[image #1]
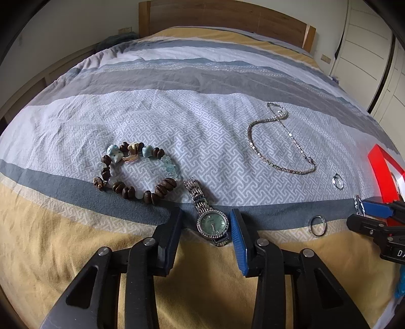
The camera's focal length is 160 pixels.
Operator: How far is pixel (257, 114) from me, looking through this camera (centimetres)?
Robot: Roughly 18.9 centimeters
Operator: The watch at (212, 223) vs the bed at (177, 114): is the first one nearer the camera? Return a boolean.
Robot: True
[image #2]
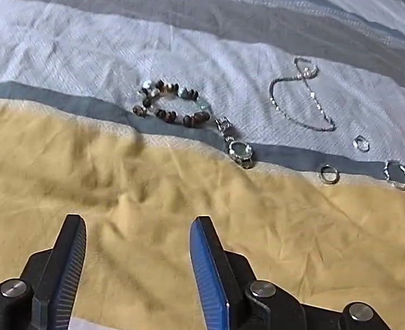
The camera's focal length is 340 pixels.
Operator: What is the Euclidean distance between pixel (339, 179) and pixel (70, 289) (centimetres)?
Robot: Roughly 29.8 centimeters
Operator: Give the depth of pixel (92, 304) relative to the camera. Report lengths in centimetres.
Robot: Roughly 20.1 centimeters
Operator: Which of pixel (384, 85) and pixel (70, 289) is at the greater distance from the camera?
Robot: Pixel (384, 85)
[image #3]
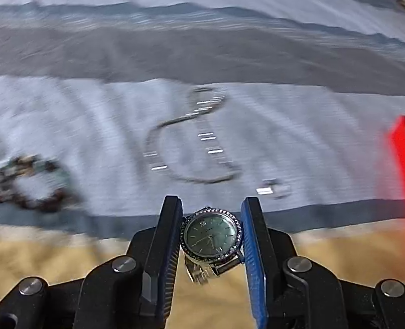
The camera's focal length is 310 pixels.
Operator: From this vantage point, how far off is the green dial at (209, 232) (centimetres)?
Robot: Roughly 10.8 centimeters
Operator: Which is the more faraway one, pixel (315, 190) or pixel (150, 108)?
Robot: Pixel (150, 108)
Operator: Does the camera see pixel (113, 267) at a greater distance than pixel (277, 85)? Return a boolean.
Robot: False
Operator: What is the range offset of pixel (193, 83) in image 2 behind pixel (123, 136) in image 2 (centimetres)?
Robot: Roughly 7.1 centimeters
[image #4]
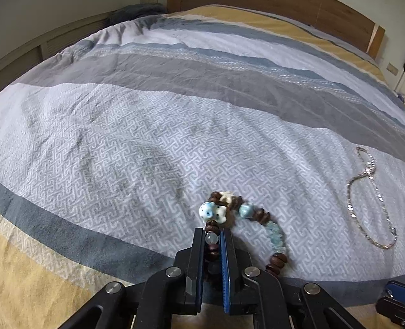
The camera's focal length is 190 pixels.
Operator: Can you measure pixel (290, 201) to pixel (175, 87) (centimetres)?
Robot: Roughly 19.3 centimeters
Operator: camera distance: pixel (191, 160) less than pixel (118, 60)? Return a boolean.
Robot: True
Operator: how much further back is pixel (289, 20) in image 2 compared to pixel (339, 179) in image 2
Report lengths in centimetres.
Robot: Roughly 19.6 centimeters
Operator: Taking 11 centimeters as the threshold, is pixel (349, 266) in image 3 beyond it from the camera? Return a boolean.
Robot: True
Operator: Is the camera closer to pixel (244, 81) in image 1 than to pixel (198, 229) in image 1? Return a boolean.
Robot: False
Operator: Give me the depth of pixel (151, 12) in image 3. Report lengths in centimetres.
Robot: Roughly 50.3 centimeters
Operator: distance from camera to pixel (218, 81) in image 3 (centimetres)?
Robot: Roughly 37.6 centimeters
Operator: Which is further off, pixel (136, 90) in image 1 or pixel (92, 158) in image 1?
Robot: Pixel (136, 90) in image 1
